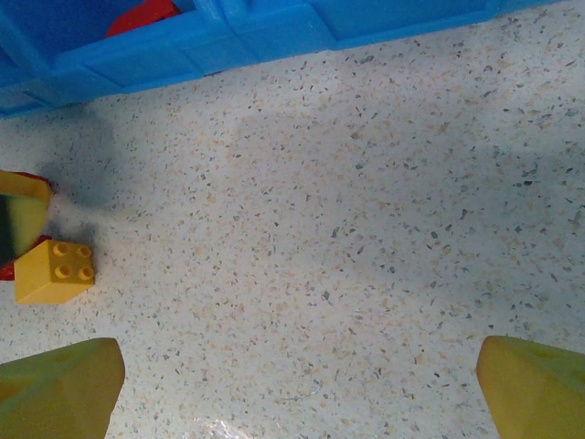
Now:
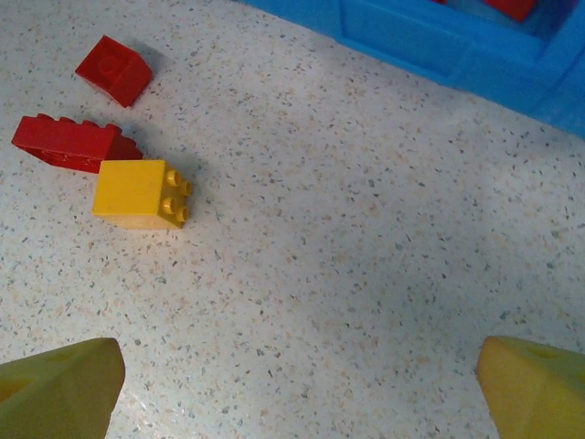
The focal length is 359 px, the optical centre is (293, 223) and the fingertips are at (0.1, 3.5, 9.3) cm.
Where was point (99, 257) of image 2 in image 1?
[53, 333]
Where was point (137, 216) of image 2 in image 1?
[43, 289]
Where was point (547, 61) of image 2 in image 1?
[208, 18]
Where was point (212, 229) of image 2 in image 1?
[112, 274]
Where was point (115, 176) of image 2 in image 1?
[24, 268]
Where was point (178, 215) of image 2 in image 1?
[80, 275]
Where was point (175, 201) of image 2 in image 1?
[67, 266]
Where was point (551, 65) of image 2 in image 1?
[211, 19]
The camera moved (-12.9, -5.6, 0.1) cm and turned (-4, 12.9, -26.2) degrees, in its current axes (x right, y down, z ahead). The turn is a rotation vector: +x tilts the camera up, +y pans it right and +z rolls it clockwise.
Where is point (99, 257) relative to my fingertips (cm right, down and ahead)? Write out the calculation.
Same point in image 1: (53, 333)
Lens distortion: small
Corrected for the turn = (53, 333) rotated by (4, -12.9, 26.2) degrees = (-108, 166)
Disparity in x = -108 − 99 = -207 px
Pixels from centre = -108 − 293 = -401 px
Depth = (focal length × move right − pixels from centre × move ahead) / disparity = (359 × (-12.9) − (-401) × 0.1) / (-207) = (-4631.1 − (-40.1)) / (-207) = -4591 / (-207) = 22.2 cm
Right of the camera ≈ -12.2 cm
Down from the camera ≈ 2.1 cm
From the fingertips = (right, down, depth) − fingertips = (-12.2, 2.1, 22.2) − (0.1, 3.5, 9.3) = (-12.3, -1.4, 12.9) cm
Between the fingers? no
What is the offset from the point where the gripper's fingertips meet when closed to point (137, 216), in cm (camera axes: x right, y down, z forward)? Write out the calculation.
Same point in image 1: (43, 289)
Lens distortion: small
Corrected for the turn = (43, 289) rotated by (4, -12.9, 26.2) degrees = (-99, 112)
Disparity in x = -99 − 137 = -236 px
Pixels from centre = -99 − 293 = -392 px
Depth = (focal length × move right − pixels from centre × move ahead) / disparity = (359 × (-12.9) − (-392) × 0.1) / (-236) = (-4631.1 − (-39.2)) / (-236) = -4591.9 / (-236) = 19.5 cm
Right of the camera = (x − centre x) × depth / focal length = (137 − 293) × 19.5 / 359 = -8.5 cm
Down from the camera = (y − centre y) × depth / focal length = (216 − 223) × 19.5 / 359 = -0.4 cm
From the fingertips = (right, down, depth) − fingertips = (-8.5, -0.4, 19.5) − (0.1, 3.5, 9.3) = (-8.6, -3.9, 10.2) cm
Between the fingers? no
